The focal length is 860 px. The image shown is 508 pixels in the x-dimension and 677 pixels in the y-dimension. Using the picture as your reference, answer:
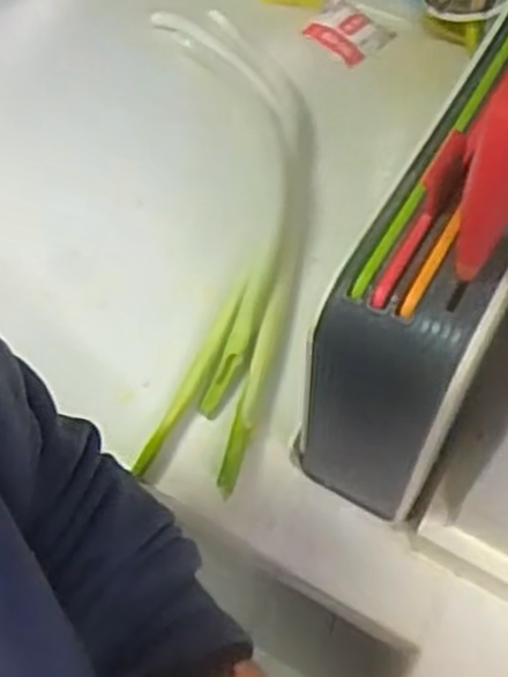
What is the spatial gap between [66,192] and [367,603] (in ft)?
1.66

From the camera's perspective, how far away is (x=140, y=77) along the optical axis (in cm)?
93.4

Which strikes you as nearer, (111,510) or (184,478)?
(111,510)

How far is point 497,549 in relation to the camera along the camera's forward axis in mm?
627

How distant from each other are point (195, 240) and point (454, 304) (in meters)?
0.41

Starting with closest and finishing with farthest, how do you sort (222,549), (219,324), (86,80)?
(222,549), (219,324), (86,80)

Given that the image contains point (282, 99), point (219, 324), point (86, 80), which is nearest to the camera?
point (219, 324)

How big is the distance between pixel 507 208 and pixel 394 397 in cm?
16.2

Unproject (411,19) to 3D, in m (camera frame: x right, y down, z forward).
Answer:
(0.171, -0.346, 0.927)

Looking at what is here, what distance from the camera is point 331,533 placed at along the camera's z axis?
680mm

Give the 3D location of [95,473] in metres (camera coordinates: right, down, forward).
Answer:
(-0.087, 0.073, 0.474)

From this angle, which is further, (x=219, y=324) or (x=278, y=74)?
(x=278, y=74)

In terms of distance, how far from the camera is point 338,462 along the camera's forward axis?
64.5 centimetres

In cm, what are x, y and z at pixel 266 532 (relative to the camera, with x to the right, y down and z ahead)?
(0.9, 15.0, 68.6)

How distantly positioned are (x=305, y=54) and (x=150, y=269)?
316mm

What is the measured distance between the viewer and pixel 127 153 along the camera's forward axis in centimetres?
90.2

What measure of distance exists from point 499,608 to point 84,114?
2.118 feet

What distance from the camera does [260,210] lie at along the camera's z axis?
82.5 cm

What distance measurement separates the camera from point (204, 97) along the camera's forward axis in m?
0.90

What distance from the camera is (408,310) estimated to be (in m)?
0.46

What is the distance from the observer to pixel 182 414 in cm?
72.3

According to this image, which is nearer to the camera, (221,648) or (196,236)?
(221,648)

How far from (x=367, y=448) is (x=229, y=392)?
157mm
